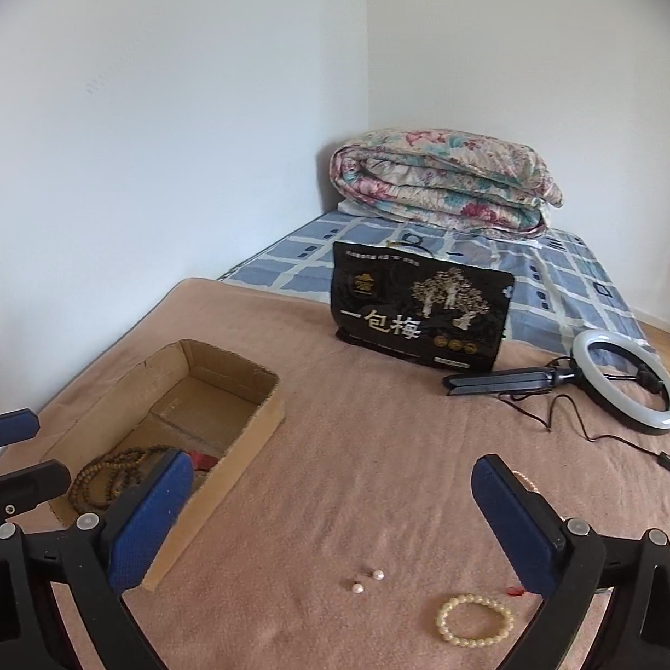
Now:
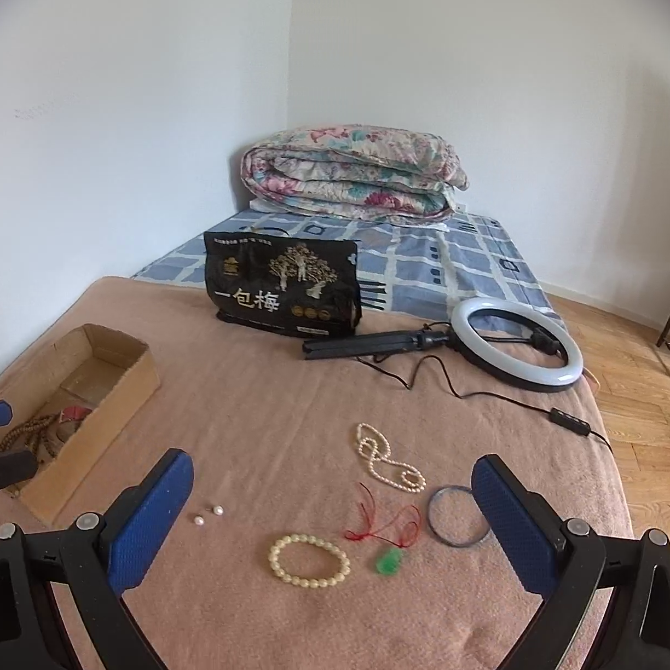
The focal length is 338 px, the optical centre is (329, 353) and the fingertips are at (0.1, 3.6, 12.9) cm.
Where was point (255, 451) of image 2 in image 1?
[411, 504]
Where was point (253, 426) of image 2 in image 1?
[405, 474]
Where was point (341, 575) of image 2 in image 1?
[505, 632]
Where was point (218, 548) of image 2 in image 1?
[380, 616]
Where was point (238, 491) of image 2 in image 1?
[398, 551]
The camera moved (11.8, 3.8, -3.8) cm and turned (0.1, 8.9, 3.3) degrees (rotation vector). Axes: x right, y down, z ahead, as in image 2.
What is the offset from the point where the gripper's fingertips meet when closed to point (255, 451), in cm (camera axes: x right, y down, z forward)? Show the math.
Same point in image 1: (411, 504)
Lens distortion: too large to triangulate
Depth ≈ 34.0 cm
Right of the camera ≈ -7.8 cm
Down from the camera ≈ 10.4 cm
Offset = (right, down, depth) - fingertips = (-7.8, 10.4, 34.0) - (0.1, 3.6, 12.9) = (-7.9, 6.8, 21.1) cm
If I closed now, would that point be between the fingertips? no
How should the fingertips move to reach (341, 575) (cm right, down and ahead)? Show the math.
Same point in image 1: (505, 632)
Lens distortion: too large to triangulate
Depth ≈ 23.6 cm
Right of the camera ≈ 1.0 cm
Down from the camera ≈ 18.4 cm
Offset = (right, down, depth) - fingertips = (1.0, 18.4, 23.6) - (0.1, 3.6, 12.9) = (0.9, 14.8, 10.7) cm
If I closed now, would that point be between the fingertips? no
